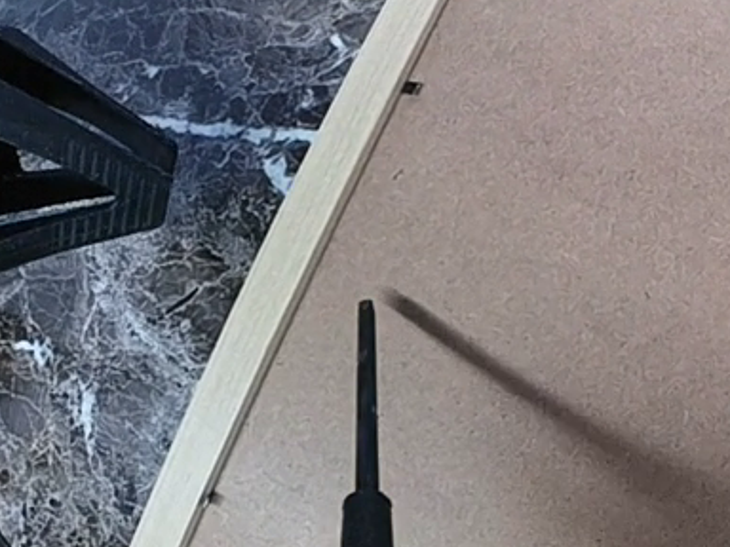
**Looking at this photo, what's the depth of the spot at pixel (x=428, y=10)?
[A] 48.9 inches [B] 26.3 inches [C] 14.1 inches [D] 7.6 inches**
[D] 7.6 inches

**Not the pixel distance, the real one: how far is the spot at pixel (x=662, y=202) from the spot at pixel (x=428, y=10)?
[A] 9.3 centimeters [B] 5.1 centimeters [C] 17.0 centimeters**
[A] 9.3 centimeters

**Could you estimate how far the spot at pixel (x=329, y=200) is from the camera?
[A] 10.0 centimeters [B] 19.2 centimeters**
[B] 19.2 centimeters

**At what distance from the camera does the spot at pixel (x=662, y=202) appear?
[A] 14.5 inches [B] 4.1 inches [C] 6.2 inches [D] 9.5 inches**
[C] 6.2 inches

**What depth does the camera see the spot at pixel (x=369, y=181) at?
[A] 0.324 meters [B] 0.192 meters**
[B] 0.192 meters

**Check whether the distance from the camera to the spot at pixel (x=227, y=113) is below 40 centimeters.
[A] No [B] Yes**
[B] Yes

